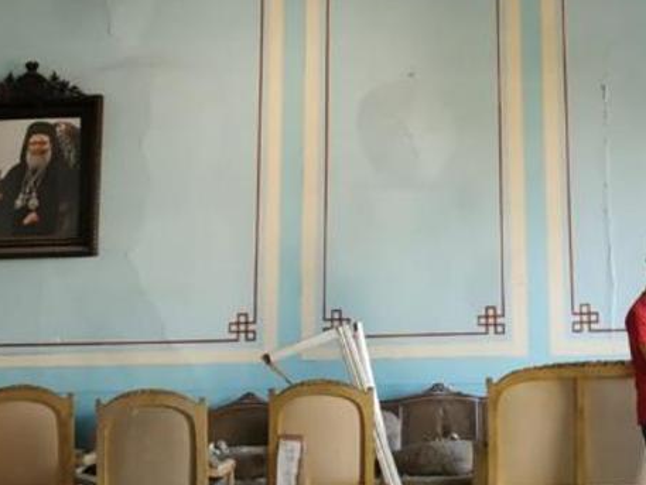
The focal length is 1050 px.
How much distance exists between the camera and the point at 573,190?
525 cm

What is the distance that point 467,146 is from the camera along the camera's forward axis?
5304mm

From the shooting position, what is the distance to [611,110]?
5.26m

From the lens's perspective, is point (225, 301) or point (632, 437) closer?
point (632, 437)

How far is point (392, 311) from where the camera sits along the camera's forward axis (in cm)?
528

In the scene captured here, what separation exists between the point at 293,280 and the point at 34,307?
1.29 meters

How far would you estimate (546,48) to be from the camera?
529 cm

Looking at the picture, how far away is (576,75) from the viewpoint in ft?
17.3

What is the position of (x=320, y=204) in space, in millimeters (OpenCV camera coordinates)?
(-11, -196, 5342)

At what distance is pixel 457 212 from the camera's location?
17.4 feet

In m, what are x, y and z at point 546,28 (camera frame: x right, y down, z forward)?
(1.15, -1.10, 5.29)

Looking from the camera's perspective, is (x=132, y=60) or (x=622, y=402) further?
(x=132, y=60)

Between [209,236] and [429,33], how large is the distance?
60.2 inches

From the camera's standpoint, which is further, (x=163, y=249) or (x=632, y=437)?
(x=163, y=249)

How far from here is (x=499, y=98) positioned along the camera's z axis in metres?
5.30

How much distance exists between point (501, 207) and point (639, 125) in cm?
83

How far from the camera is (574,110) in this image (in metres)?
5.26

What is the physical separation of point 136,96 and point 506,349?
2279 millimetres

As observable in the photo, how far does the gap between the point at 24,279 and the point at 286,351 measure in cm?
146

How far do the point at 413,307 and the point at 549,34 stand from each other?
1.56 metres

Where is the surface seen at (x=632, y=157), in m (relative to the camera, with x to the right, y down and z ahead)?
(1.57, -0.43, 5.23)
